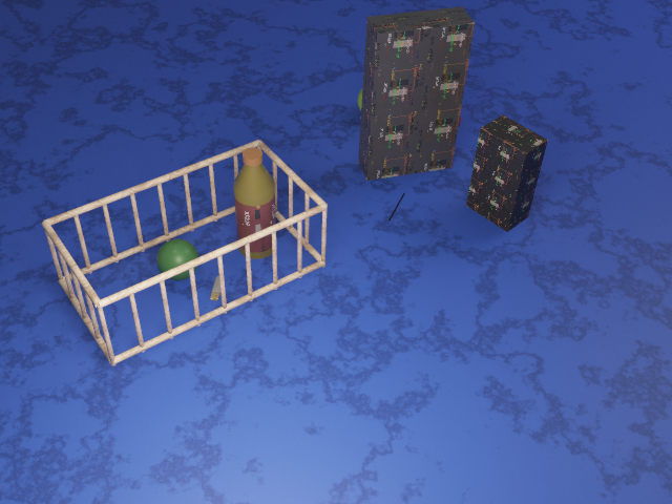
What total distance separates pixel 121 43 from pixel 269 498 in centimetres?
118.0

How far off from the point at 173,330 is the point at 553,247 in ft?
2.14

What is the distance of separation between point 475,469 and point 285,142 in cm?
76.7

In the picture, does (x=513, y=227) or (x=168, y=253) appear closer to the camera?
(x=168, y=253)

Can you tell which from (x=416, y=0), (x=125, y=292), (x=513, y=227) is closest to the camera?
(x=125, y=292)

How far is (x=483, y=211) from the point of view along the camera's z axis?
145.4 centimetres

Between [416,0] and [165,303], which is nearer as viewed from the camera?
[165,303]

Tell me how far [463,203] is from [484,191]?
67 mm

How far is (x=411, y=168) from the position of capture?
1532 mm

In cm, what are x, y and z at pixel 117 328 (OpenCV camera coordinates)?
(-33.2, 11.5, 125.2)

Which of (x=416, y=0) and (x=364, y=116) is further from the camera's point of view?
(x=416, y=0)

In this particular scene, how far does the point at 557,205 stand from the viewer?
1490 millimetres

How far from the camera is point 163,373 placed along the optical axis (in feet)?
3.92

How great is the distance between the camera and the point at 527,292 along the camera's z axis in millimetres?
1332

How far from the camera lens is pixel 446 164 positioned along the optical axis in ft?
5.08

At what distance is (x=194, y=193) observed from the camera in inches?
58.39

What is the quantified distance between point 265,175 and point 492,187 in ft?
1.31

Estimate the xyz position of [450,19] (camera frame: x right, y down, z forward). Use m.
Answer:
(0.189, -0.382, 1.355)

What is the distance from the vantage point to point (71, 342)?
122.9 cm

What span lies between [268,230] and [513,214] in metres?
0.45

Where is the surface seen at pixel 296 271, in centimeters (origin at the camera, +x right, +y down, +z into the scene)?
(-6.4, 3.2, 135.0)

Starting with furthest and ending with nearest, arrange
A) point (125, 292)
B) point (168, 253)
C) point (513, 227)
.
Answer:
point (513, 227), point (168, 253), point (125, 292)

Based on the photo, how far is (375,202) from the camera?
148.2 cm
